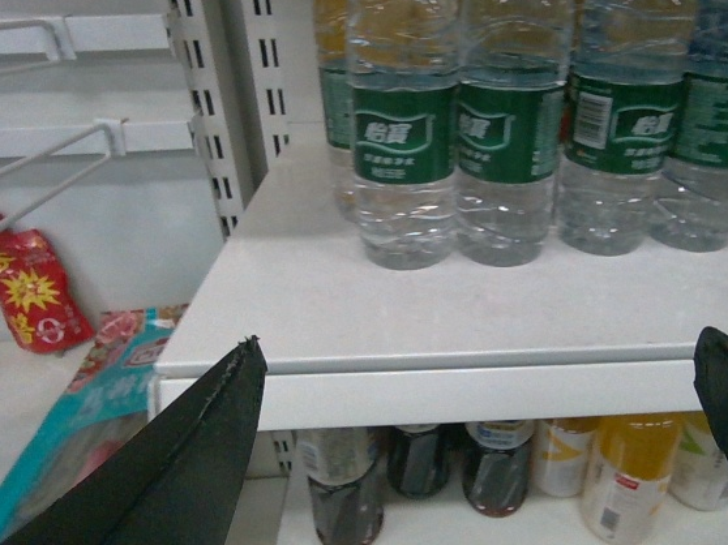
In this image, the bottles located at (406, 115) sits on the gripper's left.
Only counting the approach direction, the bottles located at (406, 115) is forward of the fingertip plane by 21.0 cm.
